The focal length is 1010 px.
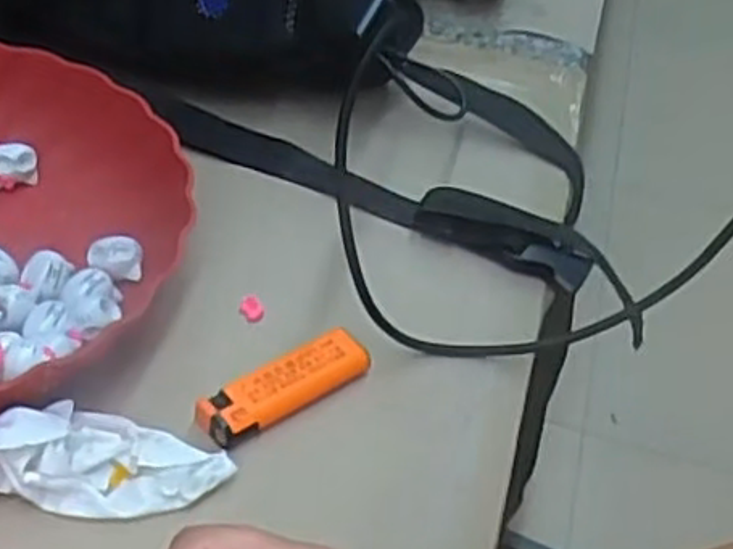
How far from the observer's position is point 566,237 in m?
0.536

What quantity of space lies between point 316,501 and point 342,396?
0.052 metres

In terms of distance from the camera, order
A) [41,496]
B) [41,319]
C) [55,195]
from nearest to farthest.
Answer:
[41,496], [41,319], [55,195]

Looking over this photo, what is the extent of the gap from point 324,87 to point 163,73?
3.91 inches

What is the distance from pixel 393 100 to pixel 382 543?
29.9cm

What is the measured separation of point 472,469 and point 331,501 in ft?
0.210

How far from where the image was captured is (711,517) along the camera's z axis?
1.424m

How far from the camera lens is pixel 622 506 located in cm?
142.6

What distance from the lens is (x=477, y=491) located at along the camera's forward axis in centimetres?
42.6

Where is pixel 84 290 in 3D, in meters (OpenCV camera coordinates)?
(-0.127, 0.007, 0.447)

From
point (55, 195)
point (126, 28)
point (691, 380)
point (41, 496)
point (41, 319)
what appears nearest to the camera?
point (41, 496)

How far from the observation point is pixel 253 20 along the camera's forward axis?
1.865 feet

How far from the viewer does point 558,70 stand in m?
0.703

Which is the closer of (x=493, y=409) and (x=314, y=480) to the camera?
(x=314, y=480)

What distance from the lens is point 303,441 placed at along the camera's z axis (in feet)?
1.380

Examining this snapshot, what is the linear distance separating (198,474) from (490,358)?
0.153 meters

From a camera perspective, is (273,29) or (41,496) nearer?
(41,496)

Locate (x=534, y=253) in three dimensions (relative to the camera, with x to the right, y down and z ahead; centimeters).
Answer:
(8.4, -1.1, 52.2)

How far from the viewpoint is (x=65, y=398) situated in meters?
0.396

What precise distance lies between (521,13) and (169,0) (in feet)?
0.977

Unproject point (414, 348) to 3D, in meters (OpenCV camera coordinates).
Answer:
(0.022, 0.034, 0.471)

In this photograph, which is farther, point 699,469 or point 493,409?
point 699,469

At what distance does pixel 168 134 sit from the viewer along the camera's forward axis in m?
0.505
